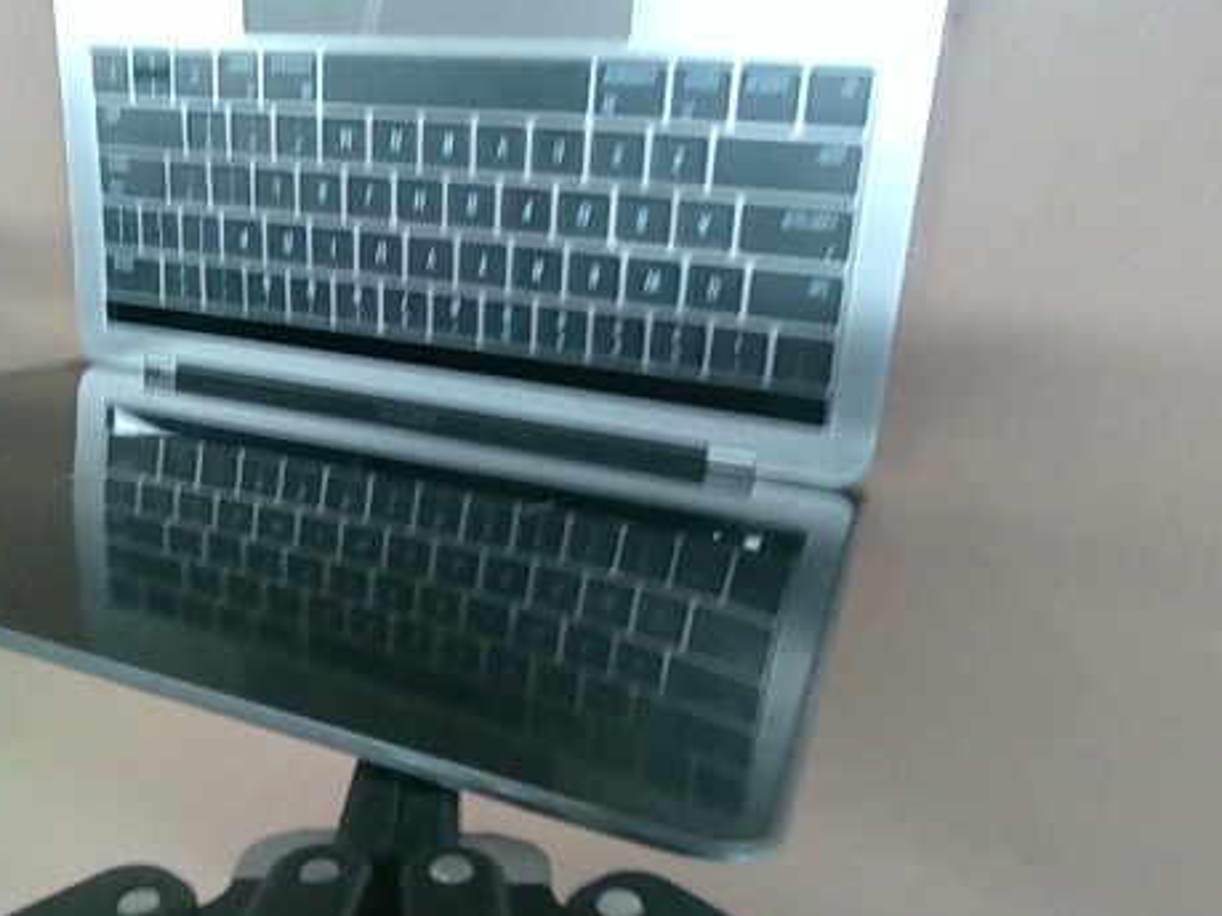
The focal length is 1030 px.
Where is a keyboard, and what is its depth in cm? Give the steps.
Location: (605, 225)
Endpoints: (446, 363), (484, 56)
Span in the image = √((484 − 446)² + (363 − 56)²) = 309 px
Actual span ≈ 9.9 cm
Depth = focal length × actual span / span in the image = 1030 × 9.9 / 309 = 33.0 cm
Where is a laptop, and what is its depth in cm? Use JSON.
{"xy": [499, 105], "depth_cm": 31.7}
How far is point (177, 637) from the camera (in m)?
0.163
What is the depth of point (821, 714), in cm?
34.1
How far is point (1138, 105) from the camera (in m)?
0.261
